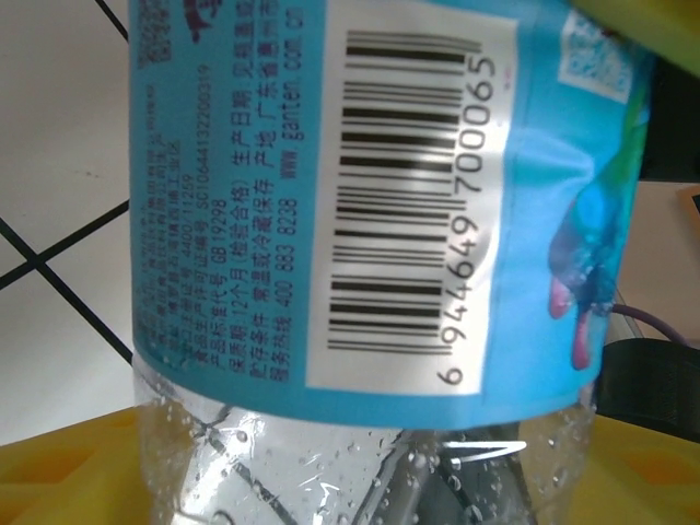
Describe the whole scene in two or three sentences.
A clear plastic bottle with a blue label fills most of the view, with a barcode and Chinese text printed sideways on the label. Yellow parts show at the edges of the photo, and droplets cling to the clear plastic below the label. Behind it are pale floor tiles with dark lines on the left and some dark objects on the right.

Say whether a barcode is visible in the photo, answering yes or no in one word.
Yes

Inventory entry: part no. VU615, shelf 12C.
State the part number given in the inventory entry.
The part number is VU615.

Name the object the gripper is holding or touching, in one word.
Bottle

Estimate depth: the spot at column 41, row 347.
165 mm

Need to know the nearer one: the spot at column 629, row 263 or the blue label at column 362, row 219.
the blue label at column 362, row 219

